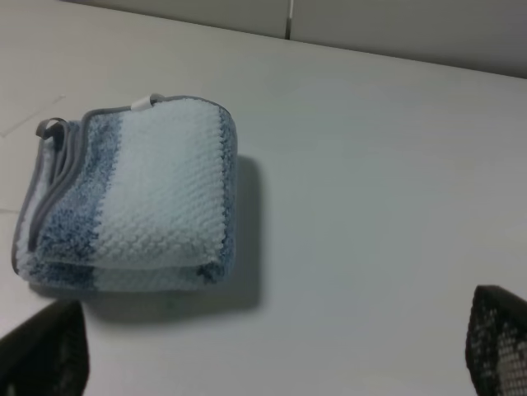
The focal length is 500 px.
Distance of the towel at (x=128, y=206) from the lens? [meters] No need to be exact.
0.39 m
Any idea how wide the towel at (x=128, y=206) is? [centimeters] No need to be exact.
17 cm
